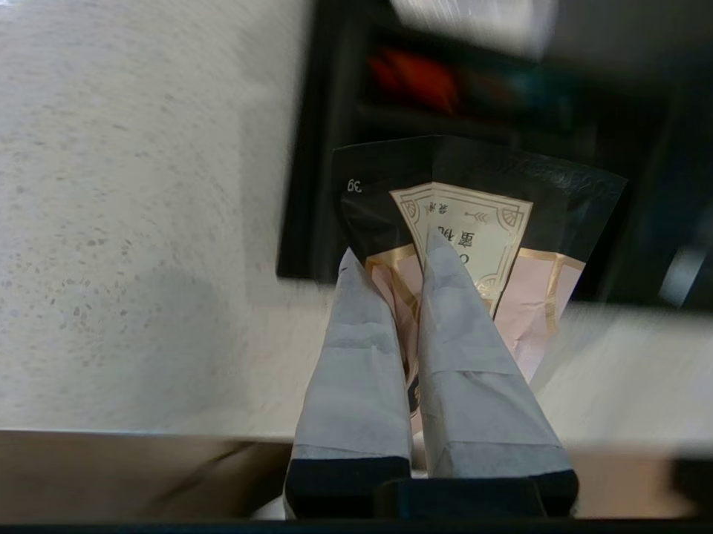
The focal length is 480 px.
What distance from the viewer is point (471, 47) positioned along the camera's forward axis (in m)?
0.213

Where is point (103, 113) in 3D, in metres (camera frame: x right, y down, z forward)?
(-0.138, -0.084, 0.262)

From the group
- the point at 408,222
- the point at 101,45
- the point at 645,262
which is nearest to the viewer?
the point at 408,222

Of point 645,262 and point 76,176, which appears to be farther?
point 645,262

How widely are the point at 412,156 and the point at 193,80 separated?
205mm

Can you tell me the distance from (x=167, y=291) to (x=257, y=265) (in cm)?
5.4

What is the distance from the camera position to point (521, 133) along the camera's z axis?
9.36 inches

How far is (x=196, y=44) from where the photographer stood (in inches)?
10.59

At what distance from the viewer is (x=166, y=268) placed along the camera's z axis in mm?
279

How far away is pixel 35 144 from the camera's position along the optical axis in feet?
0.840

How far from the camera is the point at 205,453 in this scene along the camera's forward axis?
30.9 centimetres

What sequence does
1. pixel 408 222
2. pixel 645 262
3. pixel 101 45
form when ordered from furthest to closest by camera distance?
pixel 645 262 > pixel 101 45 > pixel 408 222

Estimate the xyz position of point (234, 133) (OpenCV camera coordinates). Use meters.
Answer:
(-0.071, -0.077, 0.279)

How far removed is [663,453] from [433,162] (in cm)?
40.6

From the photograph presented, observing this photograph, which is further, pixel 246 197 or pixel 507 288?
pixel 246 197

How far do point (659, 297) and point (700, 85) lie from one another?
152 millimetres

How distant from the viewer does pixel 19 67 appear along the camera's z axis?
24.9 cm

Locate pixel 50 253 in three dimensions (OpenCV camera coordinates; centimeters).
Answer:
(-16.9, -0.8, 26.4)

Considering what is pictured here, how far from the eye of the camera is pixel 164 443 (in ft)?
0.987

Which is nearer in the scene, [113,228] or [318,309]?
[113,228]

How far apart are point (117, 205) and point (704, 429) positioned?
18.57 inches

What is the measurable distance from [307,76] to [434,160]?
7.68 inches

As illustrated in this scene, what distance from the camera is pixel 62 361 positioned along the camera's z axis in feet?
0.893
